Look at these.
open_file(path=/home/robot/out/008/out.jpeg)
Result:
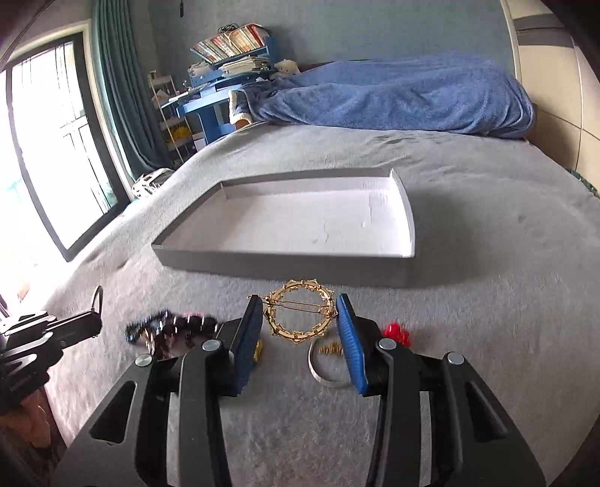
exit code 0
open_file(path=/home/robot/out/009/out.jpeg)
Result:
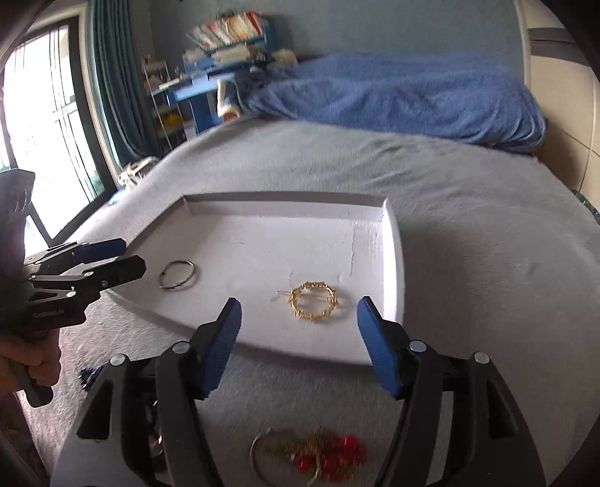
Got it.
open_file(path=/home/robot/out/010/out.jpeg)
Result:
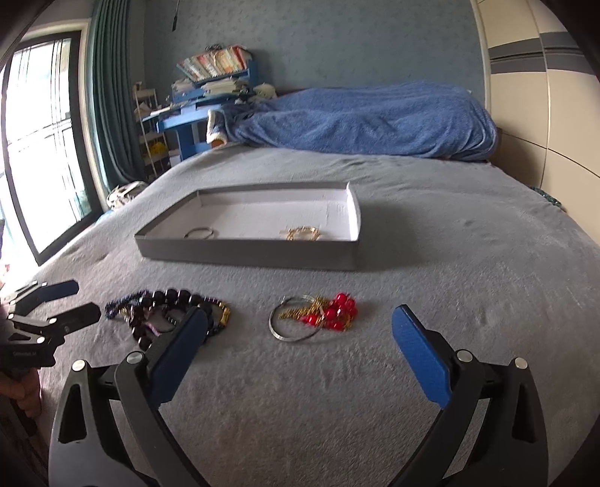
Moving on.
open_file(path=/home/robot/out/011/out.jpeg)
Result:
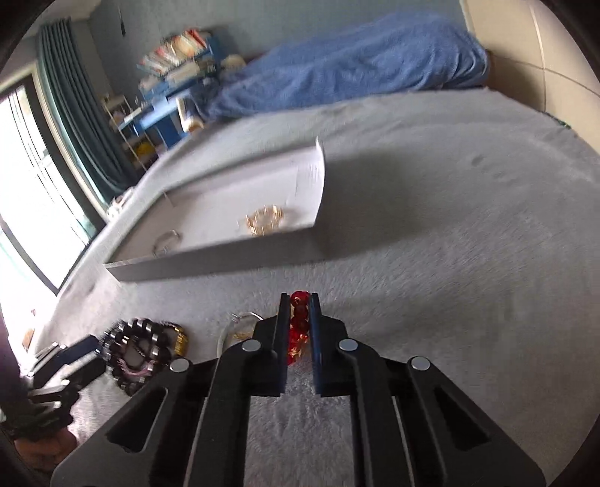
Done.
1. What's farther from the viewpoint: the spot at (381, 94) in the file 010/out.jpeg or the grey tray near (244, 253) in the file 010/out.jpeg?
The spot at (381, 94) in the file 010/out.jpeg
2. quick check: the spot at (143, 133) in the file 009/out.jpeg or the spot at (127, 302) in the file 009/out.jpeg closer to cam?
The spot at (127, 302) in the file 009/out.jpeg
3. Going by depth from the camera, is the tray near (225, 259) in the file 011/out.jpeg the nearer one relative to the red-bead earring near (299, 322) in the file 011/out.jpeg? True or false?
False
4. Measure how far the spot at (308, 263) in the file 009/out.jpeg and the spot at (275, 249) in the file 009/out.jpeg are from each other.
45 millimetres
